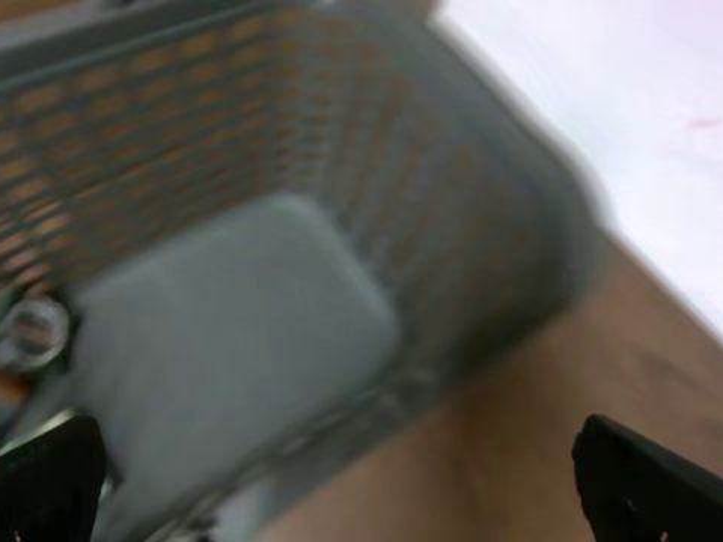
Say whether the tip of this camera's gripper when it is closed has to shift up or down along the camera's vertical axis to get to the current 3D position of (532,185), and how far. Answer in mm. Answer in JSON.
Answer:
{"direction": "up", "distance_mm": 83}

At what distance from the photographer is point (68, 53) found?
0.291 metres

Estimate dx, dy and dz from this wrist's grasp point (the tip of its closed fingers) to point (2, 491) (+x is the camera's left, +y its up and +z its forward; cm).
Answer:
(4.7, 0.1, -2.6)

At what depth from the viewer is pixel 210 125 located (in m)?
0.400

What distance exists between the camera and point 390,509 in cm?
44.9

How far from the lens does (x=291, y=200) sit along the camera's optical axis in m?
0.528

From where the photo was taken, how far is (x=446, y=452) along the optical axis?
0.481 m

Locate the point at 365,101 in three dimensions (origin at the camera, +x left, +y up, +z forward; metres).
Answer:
(-0.002, 0.134, 0.386)

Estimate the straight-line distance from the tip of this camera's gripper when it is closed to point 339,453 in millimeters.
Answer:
113

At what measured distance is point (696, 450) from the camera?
522 mm

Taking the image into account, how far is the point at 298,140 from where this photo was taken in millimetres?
466

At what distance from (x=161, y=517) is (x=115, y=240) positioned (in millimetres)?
240

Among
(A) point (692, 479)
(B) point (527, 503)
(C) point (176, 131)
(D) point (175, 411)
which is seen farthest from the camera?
(B) point (527, 503)

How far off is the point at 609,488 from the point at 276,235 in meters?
0.453

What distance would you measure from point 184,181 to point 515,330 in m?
0.322

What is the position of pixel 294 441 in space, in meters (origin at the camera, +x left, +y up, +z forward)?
(0.058, -0.147, 0.417)

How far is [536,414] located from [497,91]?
1.133ft

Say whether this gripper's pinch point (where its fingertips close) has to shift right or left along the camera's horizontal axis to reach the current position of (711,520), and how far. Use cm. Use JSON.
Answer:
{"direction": "right", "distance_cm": 4.9}

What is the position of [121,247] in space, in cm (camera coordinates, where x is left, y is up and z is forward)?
(22.5, 2.2, 44.6)

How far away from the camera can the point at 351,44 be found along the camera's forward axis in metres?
0.368

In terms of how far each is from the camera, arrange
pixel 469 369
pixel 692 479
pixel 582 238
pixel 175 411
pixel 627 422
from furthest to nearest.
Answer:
1. pixel 627 422
2. pixel 175 411
3. pixel 582 238
4. pixel 469 369
5. pixel 692 479

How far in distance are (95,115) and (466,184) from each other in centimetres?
25.9

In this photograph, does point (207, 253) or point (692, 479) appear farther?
point (207, 253)

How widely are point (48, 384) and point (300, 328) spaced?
0.226m

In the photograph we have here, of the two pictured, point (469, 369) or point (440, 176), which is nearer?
point (469, 369)

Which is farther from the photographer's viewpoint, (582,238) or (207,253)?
(207,253)

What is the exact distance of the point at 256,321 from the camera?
1.527 ft
